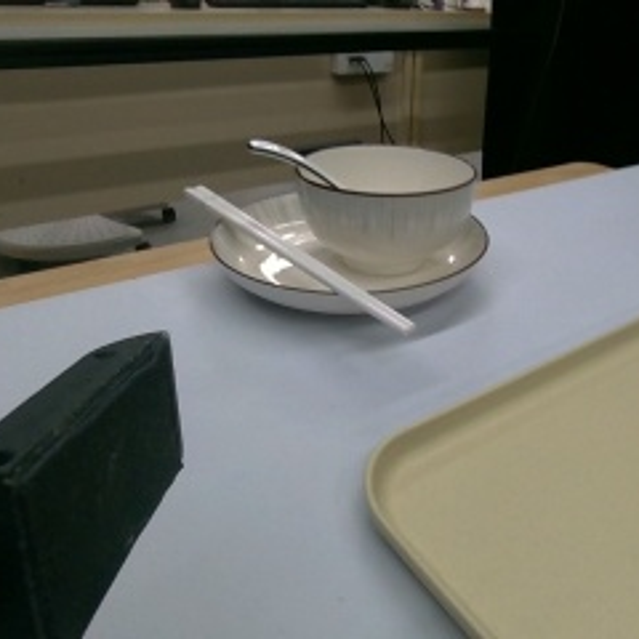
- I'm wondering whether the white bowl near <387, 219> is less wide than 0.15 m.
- yes
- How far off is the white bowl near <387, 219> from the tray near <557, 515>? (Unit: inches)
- 7.2 in
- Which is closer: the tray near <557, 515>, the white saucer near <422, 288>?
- the tray
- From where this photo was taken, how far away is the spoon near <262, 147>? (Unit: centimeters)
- 34.8 cm
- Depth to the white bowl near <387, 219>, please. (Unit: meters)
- 0.326 m
